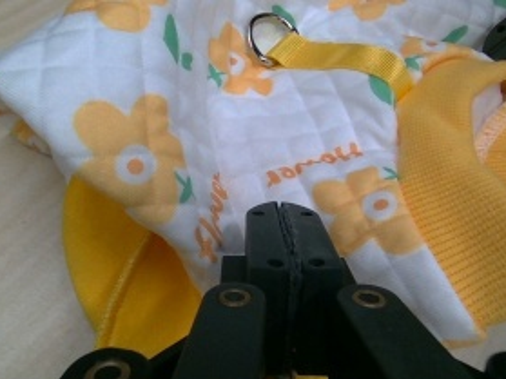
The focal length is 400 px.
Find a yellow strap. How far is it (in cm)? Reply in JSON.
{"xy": [296, 53], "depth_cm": 14.2}
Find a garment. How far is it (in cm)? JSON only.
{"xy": [187, 135], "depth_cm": 9.9}
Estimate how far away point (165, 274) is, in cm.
9.7
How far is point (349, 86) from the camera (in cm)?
13.2
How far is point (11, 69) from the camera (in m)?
0.085
